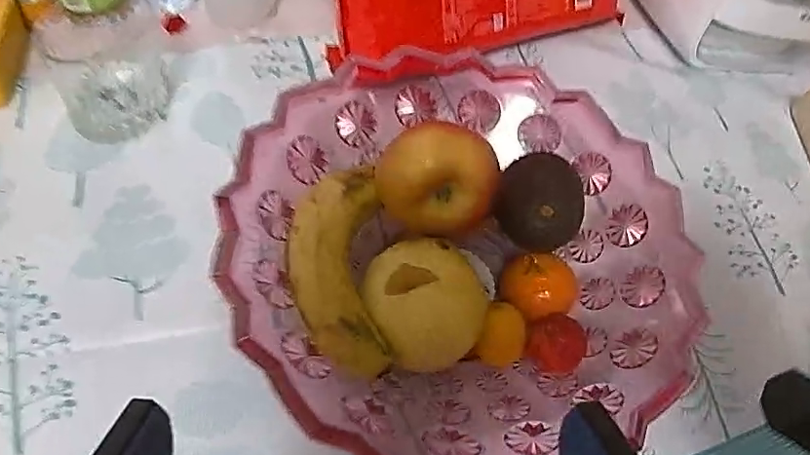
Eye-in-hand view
Prompt: Suppose the gripper picks items starting from the bottom of the frame and working up. Which of the tangerine seen at (538, 287) or the dark round fruit seen at (543, 200) does it pick second?
Response: the dark round fruit

Prompt: If your gaze crosses the photo side to side and lands on the banana later than the dark round fruit seen at (543, 200), which edge is it heading toward, left or right?
Response: left

Prompt: Which is horizontally closer to the image's left edge, the dark round fruit seen at (543, 200) or the banana?
Response: the banana

